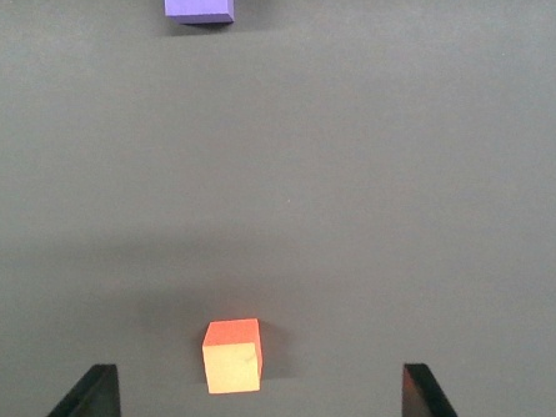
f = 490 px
**Question:** Tell me how far into the scene the point at (512, 348) sits, measured from the camera.
**Answer:** around 60.8 cm

**Question:** does the point at (100, 217) sit further than 100 cm away from the lens
**Answer:** no

**Question:** Estimate depth: the point at (115, 131).
**Answer:** around 55.5 cm

